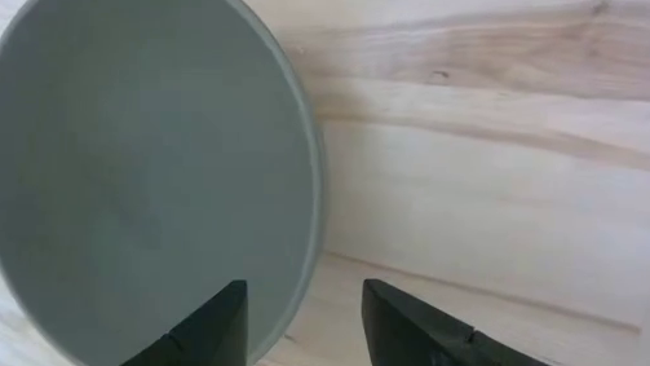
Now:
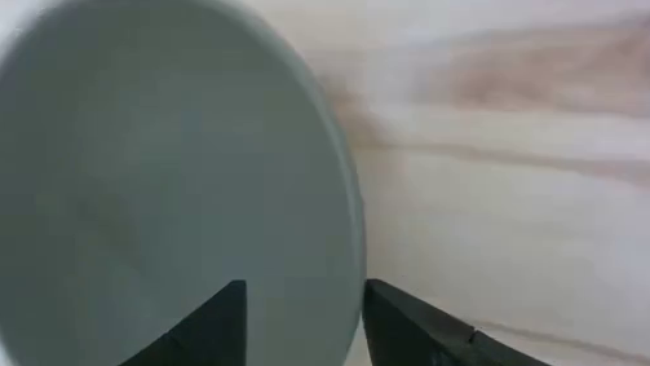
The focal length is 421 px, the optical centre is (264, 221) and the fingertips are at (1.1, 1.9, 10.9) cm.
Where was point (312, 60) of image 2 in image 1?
[291, 36]
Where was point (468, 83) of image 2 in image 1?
[433, 61]
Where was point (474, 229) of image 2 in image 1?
[437, 197]
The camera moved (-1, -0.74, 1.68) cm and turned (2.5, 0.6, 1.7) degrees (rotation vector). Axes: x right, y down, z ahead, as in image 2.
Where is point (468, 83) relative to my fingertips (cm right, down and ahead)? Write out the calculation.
Same point in image 1: (433, 61)
Lens distortion: small
Corrected for the turn = (433, 61) rotated by (-2.5, -0.6, -1.7) degrees = (421, 78)
Parallax in x = 421 − 468 = -47 px
Pixels from centre = 421 − 264 = 157 px
Depth = (focal length × move right − pixels from centre × move ahead) ÷ parallax = (421 × (-1) − 157 × 1.68) ÷ (-47) = (-421 − 263.76) ÷ (-47) = -684.76 ÷ (-47) = 14.6 cm
Right of the camera = (x − centre x) × depth ÷ focal length = (468 − 264) × 14.6 ÷ 421 = 7.1 cm
Down from the camera = (y − centre y) × depth ÷ focal length = (83 − 221) × 14.6 ÷ 421 = -4.8 cm
Offset = (right, down, depth) − fingertips = (7.1, -4.8, 14.6) − (1.1, 1.9, 10.9) = (6.0, -6.7, 3.7) cm
Between the fingers? no
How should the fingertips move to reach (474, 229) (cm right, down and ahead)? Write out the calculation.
Same point in image 1: (437, 197)
Lens distortion: small
Corrected for the turn = (437, 197) rotated by (-2.5, -0.6, -1.7) degrees = (431, 210)
Parallax in x = 431 − 474 = -43 px
Pixels from centre = 431 − 264 = 167 px
Depth = (focal length × move right − pixels from centre × move ahead) ÷ parallax = (421 × (-1) − 167 × 1.68) ÷ (-43) = (-421 − 280.56) ÷ (-43) = -701.56 ÷ (-43) = 16.3 cm
Right of the camera = (x − centre x) × depth ÷ focal length = (474 − 264) × 16.3 ÷ 421 = 8.1 cm
Down from the camera = (y − centre y) × depth ÷ focal length = (229 − 221) × 16.3 ÷ 421 = 0.3 cm
Offset = (right, down, depth) − fingertips = (8.1, 0.3, 16.3) − (1.1, 1.9, 10.9) = (7.0, -1.6, 5.4) cm
Between the fingers? no
